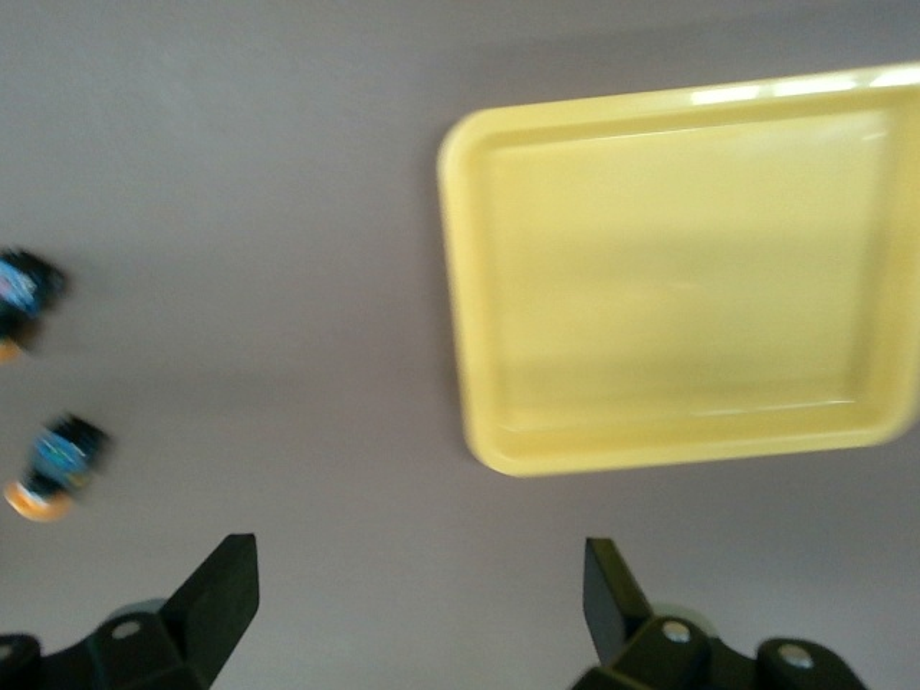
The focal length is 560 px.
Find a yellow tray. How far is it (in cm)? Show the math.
Pixel: (684, 272)
Edges: (676, 90), (713, 458)
Size in pixels = sqrt((713 - 676)^2 + (458 - 90)^2) = 370 px
Real size: about 26.2 cm
Depth = focal length * real size / size in pixels = 560 * 26.2 / 370 = 39.7 cm
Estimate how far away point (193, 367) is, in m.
0.430
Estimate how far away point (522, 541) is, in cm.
47.5
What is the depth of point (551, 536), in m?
0.473
